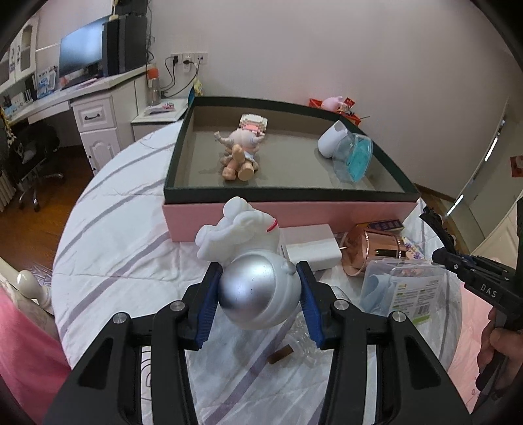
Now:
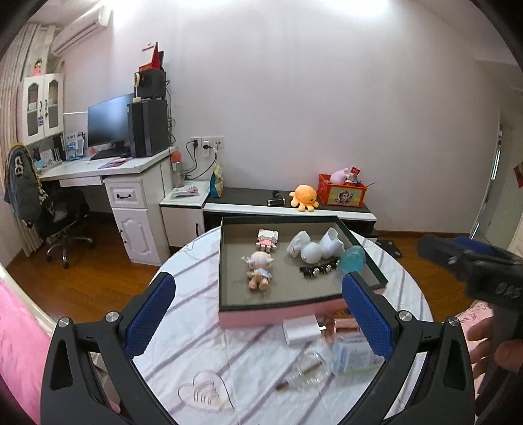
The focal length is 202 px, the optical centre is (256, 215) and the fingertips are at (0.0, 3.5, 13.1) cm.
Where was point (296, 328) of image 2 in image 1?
[301, 243]
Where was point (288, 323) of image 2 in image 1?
[288, 234]
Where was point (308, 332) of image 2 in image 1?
[321, 252]
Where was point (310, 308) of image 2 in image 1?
[321, 211]
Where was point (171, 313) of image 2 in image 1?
[100, 220]
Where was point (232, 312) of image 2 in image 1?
[190, 205]
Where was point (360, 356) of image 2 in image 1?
[408, 298]
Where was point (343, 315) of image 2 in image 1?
[375, 230]
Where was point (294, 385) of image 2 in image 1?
[301, 352]
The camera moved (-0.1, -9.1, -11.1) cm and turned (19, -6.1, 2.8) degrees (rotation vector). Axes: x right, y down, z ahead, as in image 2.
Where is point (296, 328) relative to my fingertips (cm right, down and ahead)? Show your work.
In image 1: (301, 243)
Lens distortion: too large to triangulate
Depth by eye ≈ 25.6 cm
Right of the camera ≈ 5.8 cm
Down from the camera ≈ 16.4 cm
From the fingertips = (right, down, depth) − fingertips = (5.8, 16.4, 25.6) − (0.0, 3.5, 13.1) = (5.8, 12.9, 12.5) cm
Between the fingers? no
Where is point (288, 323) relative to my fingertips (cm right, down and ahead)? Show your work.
In image 1: (288, 234)
Lens distortion: too large to triangulate
Depth by eye ≈ 26.4 cm
Right of the camera ≈ 4.7 cm
Down from the camera ≈ 15.9 cm
From the fingertips = (right, down, depth) − fingertips = (4.7, 15.9, 26.4) − (0.0, 3.5, 13.1) = (4.7, 12.4, 13.3) cm
Between the fingers? no
